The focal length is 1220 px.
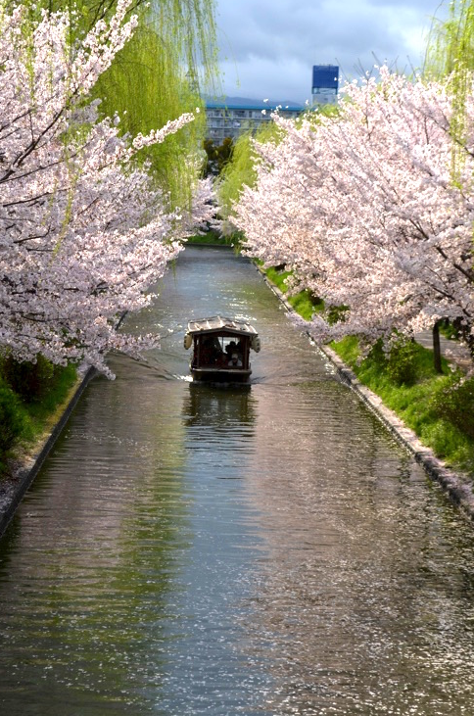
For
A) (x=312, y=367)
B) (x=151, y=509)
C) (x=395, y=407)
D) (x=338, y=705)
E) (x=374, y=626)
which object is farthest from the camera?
(x=312, y=367)

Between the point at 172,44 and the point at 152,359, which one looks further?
the point at 152,359

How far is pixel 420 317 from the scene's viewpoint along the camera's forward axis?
26239 mm

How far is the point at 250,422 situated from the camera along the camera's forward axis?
27.7 meters

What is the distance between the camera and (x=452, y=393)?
23.2 meters

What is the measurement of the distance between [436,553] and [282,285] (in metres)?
48.6

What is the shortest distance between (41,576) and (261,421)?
43.0 ft

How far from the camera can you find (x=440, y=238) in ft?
65.4

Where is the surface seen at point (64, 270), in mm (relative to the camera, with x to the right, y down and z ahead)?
(-2388, -1204, 16857)

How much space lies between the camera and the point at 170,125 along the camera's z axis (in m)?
22.2

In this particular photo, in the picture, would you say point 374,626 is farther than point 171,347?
No

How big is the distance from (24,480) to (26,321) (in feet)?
11.1

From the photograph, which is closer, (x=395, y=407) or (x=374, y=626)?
(x=374, y=626)

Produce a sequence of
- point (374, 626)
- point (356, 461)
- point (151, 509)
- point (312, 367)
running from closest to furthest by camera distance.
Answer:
point (374, 626), point (151, 509), point (356, 461), point (312, 367)

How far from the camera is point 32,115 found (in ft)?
51.0

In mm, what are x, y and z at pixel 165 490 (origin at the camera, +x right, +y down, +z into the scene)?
(-1194, 2193, 20306)

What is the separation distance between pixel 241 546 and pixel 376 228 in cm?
767

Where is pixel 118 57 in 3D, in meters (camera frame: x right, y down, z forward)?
(-2.54, -6.42, 25.97)

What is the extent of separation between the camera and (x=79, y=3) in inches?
846

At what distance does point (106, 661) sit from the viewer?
1232 cm

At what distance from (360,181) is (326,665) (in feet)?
40.2

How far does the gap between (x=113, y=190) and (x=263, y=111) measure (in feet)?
134

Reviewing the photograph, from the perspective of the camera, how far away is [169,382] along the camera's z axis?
33610 mm
